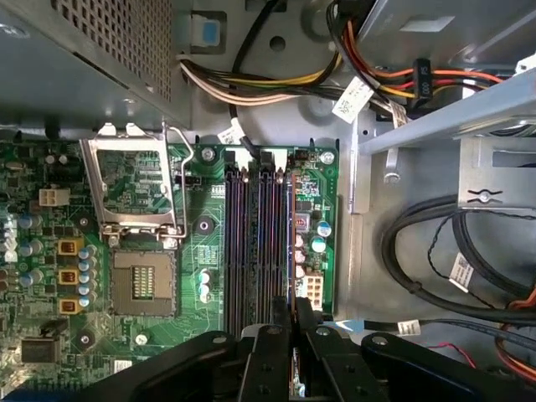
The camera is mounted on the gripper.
What is the position of the open cpu socket expressed in the camera frame? Axes: x right, y up, z backward. Answer in centimetres.
(-7.7, -4.7, -20.5)
